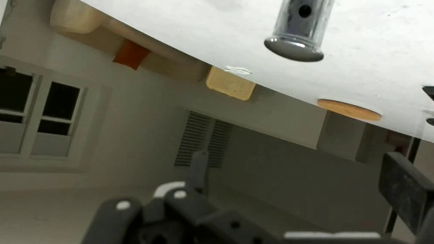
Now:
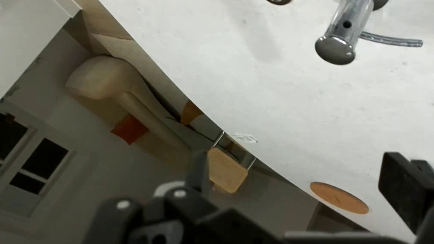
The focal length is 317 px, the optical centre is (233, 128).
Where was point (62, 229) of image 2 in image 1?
[100, 161]
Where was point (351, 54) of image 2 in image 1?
[317, 52]
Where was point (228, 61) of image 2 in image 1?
[186, 12]
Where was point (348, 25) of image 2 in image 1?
[307, 12]
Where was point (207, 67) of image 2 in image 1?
[167, 18]
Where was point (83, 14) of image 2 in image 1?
out of view
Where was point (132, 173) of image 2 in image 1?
[146, 97]
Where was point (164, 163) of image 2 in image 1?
[175, 80]
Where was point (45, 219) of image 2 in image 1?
[82, 155]
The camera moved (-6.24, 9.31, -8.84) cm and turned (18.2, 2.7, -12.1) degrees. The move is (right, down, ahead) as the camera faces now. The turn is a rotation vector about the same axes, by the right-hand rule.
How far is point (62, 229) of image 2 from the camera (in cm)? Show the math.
In image 1: (100, 161)
Lens distortion: small
Without the rotation = (100, 161) rotated by (-18.2, -2.7, 12.1) degrees = (56, 237)
Parallax in y = 237 − 229 = 8 px, too small to triangulate
Estimated depth ≈ 580.0 cm
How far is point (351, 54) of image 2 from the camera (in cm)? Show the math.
In image 1: (317, 52)
Lens distortion: small
Without the rotation = (317, 52) rotated by (-18.2, -2.7, 12.1) degrees = (303, 171)
Parallax in y = 171 − 54 = 117 px
Pixels from centre = 171 − 128 = 43 px
Depth = (focal length × move down − pixels from centre × move ahead) ÷ parallax = (317 × 9.31 − 43 × (-8.84)) ÷ 117 = (2951.27 − (-380.12)) ÷ 117 = 3331.39 ÷ 117 = 28.5 cm
